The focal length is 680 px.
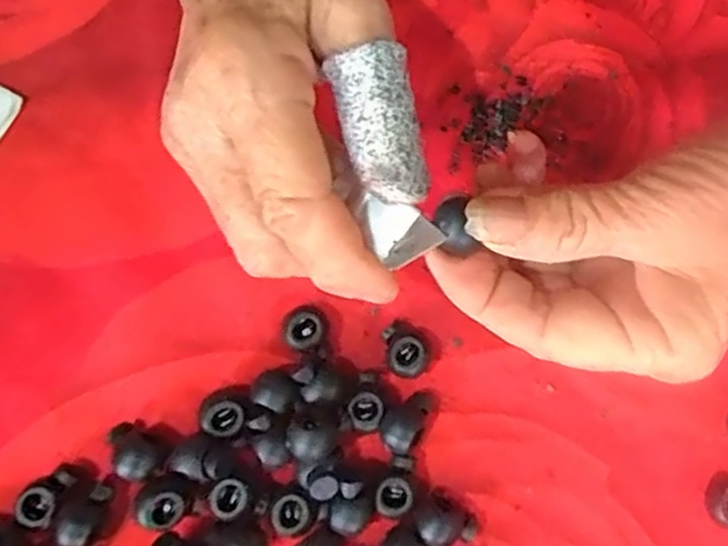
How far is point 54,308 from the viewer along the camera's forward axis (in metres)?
0.259

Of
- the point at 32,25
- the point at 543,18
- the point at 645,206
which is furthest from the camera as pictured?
the point at 32,25

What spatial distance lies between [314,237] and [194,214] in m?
0.092

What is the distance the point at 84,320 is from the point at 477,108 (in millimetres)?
156

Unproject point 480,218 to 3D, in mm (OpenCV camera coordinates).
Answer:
(32, -15, 180)

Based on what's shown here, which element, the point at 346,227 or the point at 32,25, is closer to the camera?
the point at 346,227

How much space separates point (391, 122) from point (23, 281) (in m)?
0.151

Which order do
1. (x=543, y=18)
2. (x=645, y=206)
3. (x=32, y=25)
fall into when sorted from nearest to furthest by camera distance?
(x=645, y=206) → (x=543, y=18) → (x=32, y=25)

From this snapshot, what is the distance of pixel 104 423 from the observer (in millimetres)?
254

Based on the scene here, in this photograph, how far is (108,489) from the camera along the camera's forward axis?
0.246 m

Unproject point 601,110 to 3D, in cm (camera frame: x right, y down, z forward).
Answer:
(9.2, -6.3, 24.8)

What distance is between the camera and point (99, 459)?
25.3cm

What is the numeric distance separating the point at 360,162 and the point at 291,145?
0.020 m

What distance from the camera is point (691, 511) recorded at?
0.227m

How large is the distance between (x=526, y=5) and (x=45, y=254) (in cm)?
19.7

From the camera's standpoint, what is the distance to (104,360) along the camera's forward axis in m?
0.254

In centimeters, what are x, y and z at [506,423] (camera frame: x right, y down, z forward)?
(5.1, 5.1, 24.0)

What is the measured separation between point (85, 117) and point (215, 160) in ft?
0.338

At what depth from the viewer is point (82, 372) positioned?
25.5cm

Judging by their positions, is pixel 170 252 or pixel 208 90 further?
pixel 170 252

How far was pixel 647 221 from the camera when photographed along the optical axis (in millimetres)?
171

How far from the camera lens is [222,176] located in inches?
7.62

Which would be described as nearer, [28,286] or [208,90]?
[208,90]
